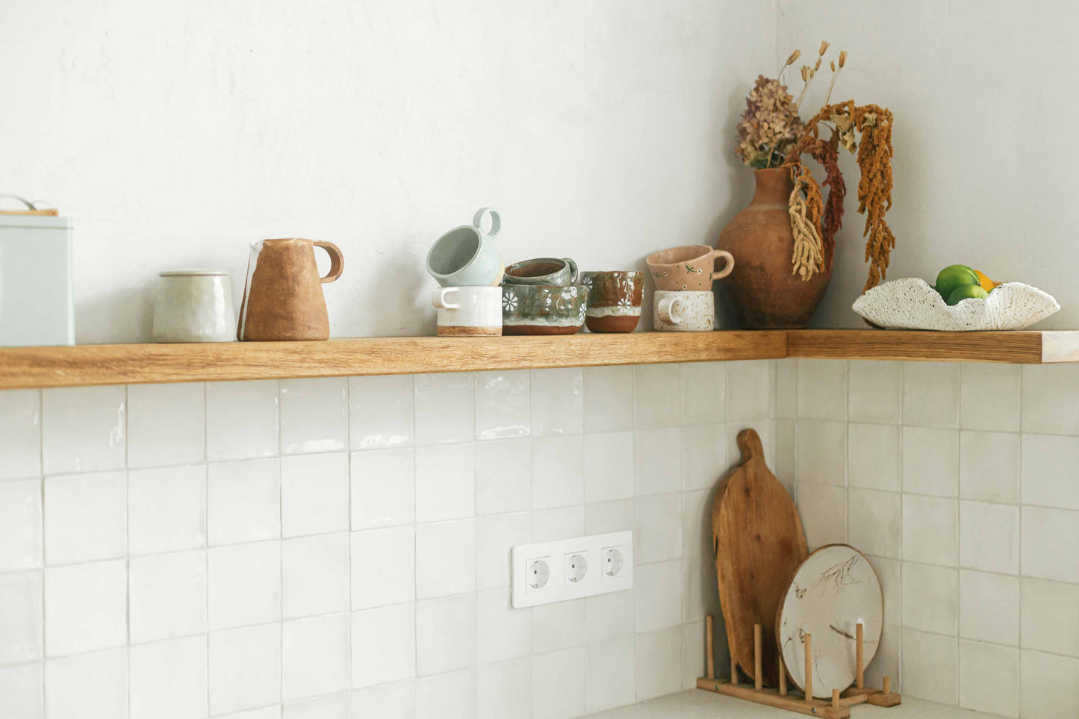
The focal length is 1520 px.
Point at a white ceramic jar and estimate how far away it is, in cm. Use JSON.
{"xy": [193, 307], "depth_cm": 167.8}
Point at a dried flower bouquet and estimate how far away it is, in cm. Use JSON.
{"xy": [800, 139], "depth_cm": 216.2}
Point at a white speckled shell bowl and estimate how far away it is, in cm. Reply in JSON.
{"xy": [958, 316], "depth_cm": 193.3}
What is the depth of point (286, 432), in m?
1.86
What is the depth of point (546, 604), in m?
2.07
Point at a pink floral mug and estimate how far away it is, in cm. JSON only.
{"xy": [688, 266], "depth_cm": 207.2}
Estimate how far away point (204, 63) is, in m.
1.78
